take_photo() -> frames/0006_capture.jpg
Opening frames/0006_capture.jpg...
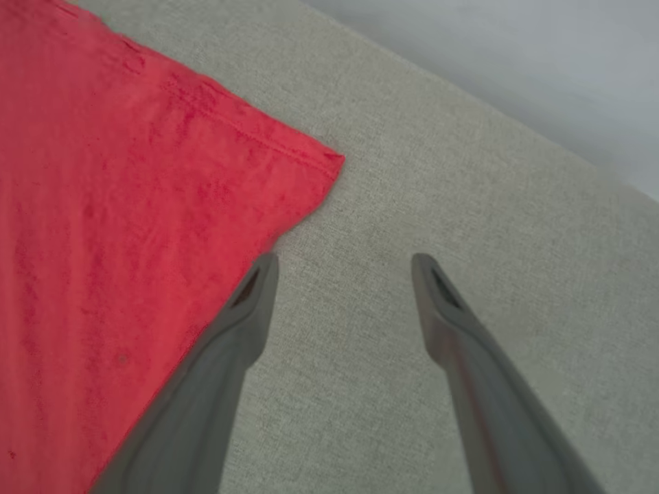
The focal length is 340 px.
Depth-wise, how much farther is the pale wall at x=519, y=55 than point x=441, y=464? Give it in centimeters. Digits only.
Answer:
14.9
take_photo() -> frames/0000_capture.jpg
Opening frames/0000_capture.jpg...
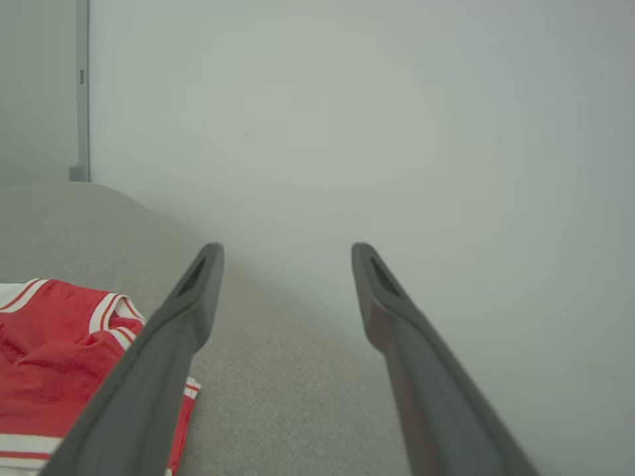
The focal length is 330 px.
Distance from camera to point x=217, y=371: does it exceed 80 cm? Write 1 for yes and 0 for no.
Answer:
0
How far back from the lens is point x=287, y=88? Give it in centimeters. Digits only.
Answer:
56.7
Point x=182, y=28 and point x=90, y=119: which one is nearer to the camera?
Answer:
point x=182, y=28
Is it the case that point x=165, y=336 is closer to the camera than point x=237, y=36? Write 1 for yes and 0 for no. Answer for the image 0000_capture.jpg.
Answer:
1
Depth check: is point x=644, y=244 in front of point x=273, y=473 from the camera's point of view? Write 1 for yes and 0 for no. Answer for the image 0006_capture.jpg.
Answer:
0
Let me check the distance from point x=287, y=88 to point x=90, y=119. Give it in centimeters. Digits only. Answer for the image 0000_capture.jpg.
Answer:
70.8
